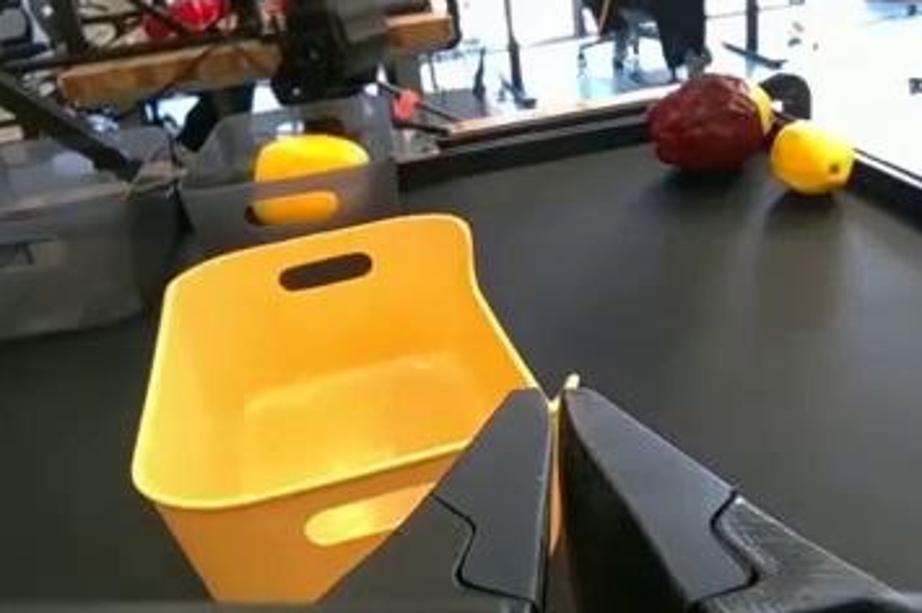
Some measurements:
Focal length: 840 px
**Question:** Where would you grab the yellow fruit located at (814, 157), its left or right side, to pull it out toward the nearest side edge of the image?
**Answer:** Right.

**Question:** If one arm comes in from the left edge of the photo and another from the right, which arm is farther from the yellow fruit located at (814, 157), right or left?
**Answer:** Left.

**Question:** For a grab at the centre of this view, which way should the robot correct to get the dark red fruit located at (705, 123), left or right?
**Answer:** Right.

